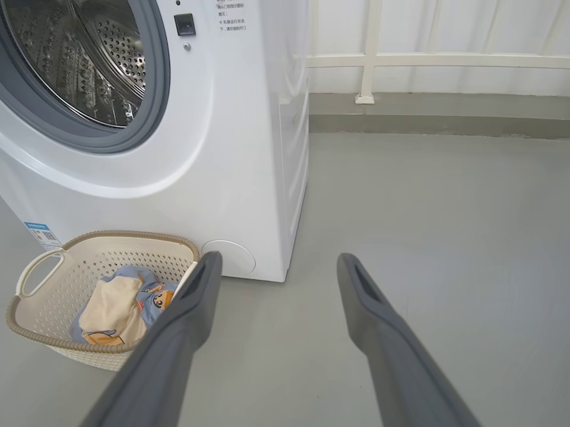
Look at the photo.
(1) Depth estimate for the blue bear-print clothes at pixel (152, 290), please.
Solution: I'd say 496 millimeters.
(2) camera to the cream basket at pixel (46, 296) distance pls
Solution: Estimated at 476 millimeters.
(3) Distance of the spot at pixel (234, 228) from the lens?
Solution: Its depth is about 494 millimeters.
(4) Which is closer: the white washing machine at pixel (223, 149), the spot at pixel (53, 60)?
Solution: The white washing machine at pixel (223, 149) is closest.
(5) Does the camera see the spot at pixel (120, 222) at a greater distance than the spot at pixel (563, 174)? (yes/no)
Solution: no
